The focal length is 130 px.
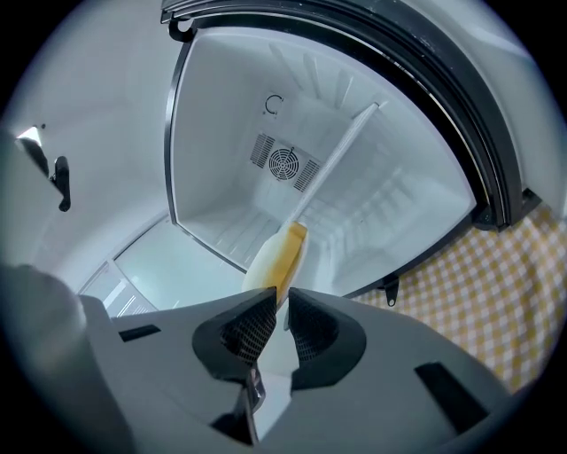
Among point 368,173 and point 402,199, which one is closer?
point 402,199

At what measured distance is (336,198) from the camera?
350 mm

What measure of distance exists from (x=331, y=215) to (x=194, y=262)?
1510 millimetres

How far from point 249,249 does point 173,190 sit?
21.6cm

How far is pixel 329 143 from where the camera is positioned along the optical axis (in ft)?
0.896

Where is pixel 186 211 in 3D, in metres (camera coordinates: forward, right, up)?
(0.275, -0.231, 0.028)

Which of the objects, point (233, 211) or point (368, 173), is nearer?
point (368, 173)

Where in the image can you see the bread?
(279,256)

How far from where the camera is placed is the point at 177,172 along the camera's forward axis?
0.198 metres

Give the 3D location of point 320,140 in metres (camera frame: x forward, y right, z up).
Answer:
(0.275, 0.083, 0.191)

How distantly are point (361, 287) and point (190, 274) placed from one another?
1544 millimetres

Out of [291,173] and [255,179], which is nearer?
[291,173]

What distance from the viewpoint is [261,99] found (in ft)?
0.817

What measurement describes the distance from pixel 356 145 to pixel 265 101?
23.8 cm

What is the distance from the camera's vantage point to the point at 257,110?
0.875 feet

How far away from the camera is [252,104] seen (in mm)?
254

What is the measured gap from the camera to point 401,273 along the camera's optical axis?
0.170 metres

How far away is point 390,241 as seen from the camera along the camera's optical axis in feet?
0.663
